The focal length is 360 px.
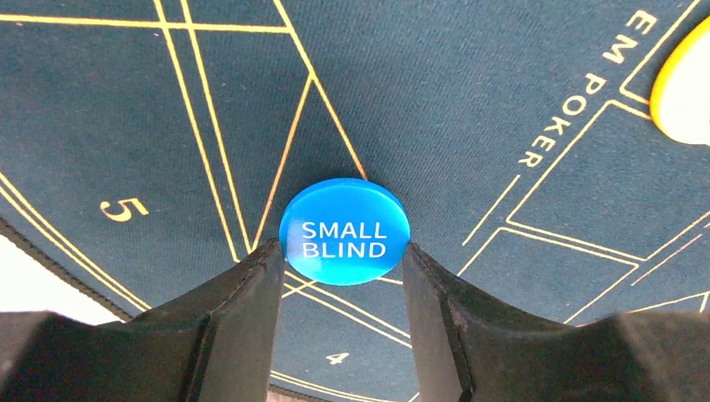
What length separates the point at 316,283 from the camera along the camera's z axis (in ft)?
0.58

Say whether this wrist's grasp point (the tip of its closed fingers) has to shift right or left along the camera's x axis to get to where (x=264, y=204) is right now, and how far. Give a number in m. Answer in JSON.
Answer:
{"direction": "left", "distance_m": 0.031}

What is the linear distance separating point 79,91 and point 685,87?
192mm

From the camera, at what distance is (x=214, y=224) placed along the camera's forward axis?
0.488 feet

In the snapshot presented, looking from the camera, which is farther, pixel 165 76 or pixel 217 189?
pixel 217 189

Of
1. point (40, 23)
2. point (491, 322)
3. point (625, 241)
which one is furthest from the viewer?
point (625, 241)

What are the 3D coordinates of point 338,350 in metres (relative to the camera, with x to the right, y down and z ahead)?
(-0.006, 0.089, 0.219)

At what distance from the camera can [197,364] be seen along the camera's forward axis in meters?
0.06

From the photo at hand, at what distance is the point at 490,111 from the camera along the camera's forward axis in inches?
4.87

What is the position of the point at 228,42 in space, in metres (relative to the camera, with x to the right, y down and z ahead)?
(-0.035, -0.047, 0.105)

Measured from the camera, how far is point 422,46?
0.357ft

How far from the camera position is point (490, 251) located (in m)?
0.17

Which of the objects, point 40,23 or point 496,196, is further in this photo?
point 496,196

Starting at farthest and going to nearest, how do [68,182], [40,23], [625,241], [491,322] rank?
[625,241]
[68,182]
[40,23]
[491,322]

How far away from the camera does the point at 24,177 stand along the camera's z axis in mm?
129

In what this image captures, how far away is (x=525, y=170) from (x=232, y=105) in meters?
0.11

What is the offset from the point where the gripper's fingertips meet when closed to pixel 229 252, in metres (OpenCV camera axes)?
(-0.050, 0.004, 0.010)

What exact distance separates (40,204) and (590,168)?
21.5 cm

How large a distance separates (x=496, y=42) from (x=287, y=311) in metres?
0.15

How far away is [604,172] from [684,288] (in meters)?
0.12

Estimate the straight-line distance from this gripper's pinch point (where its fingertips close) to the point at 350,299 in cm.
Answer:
4.9

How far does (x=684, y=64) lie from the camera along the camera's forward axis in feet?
0.36

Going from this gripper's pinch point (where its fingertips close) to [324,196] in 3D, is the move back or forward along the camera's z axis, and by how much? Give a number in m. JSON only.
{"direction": "back", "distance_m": 0.018}

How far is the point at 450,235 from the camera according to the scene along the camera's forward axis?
161 millimetres

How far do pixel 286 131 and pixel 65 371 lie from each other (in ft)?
0.32

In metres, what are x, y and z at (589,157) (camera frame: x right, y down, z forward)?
(0.093, -0.018, 0.138)

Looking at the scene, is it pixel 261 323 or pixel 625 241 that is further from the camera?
pixel 625 241
